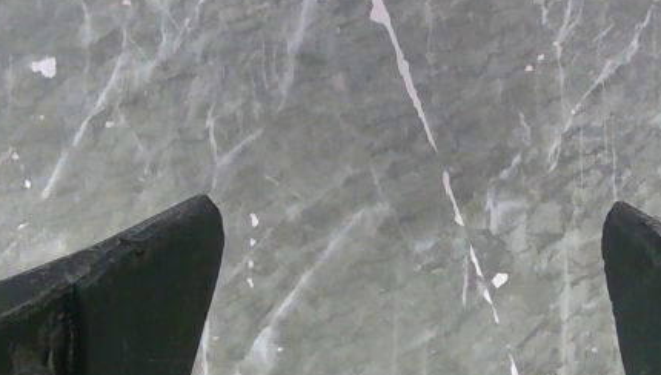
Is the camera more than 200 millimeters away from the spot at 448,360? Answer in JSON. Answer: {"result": true}
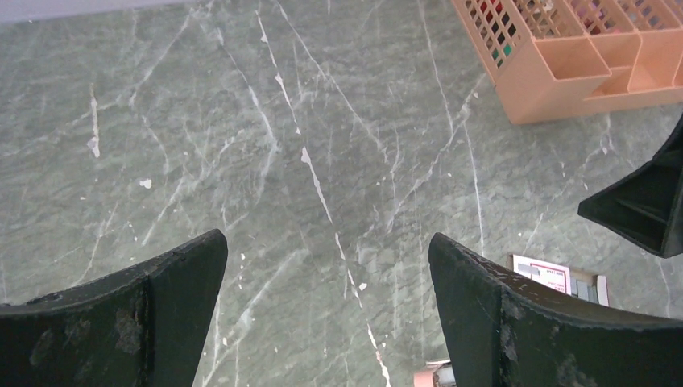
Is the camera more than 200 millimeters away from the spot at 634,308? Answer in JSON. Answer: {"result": true}
